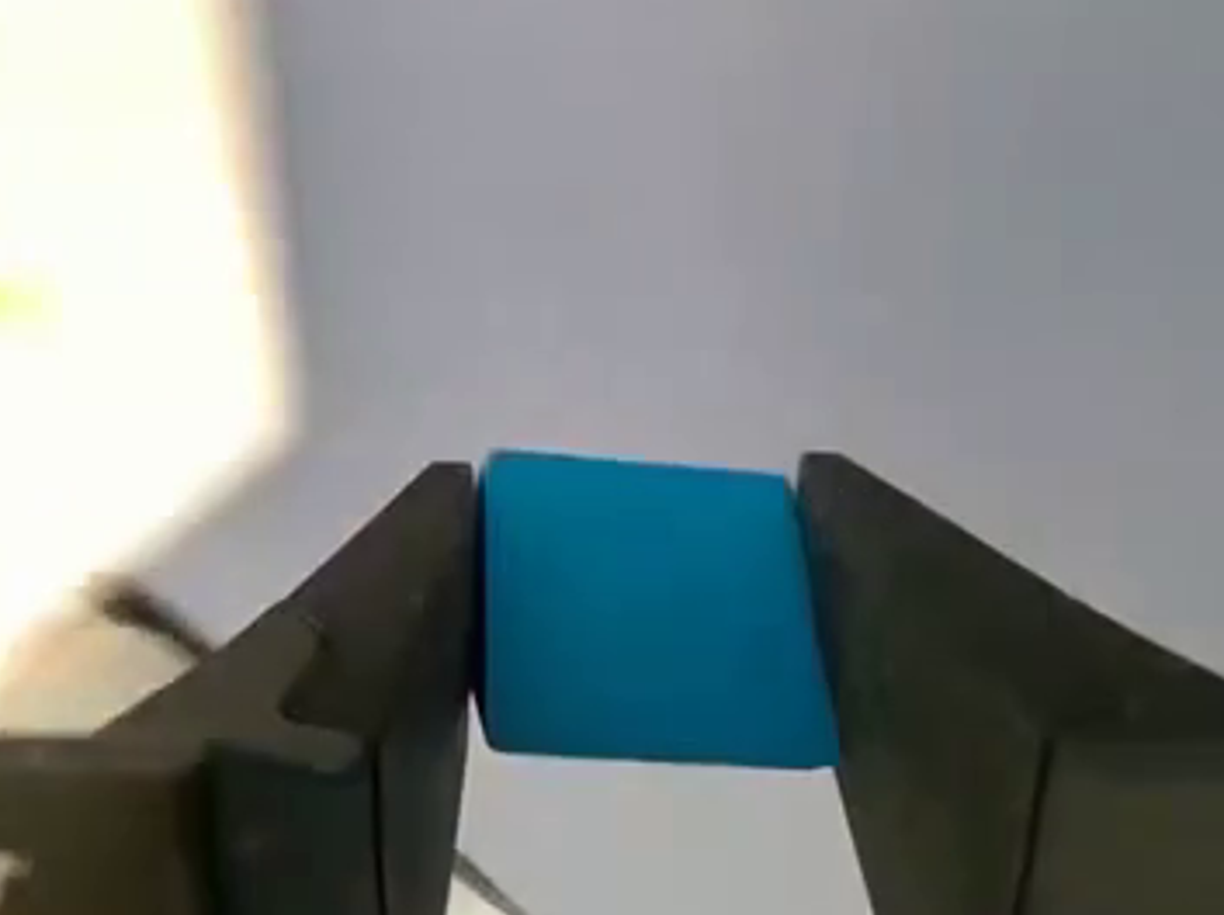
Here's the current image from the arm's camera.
(1) Grasp planning: width of the small blue block seen at (653,604), in cm?
Solution: 2.6 cm.
(2) Depth to the small blue block seen at (653,604), please. [cm]
Solution: 9.0 cm.
